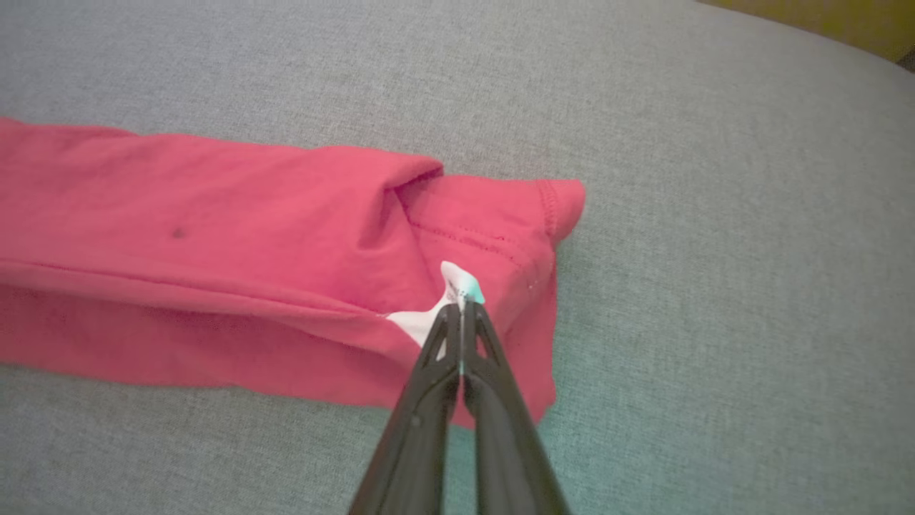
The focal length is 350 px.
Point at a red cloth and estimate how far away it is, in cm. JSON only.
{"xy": [214, 260], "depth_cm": 13.6}
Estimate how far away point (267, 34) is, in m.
0.220
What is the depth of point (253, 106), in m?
0.196
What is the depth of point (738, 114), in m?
0.211
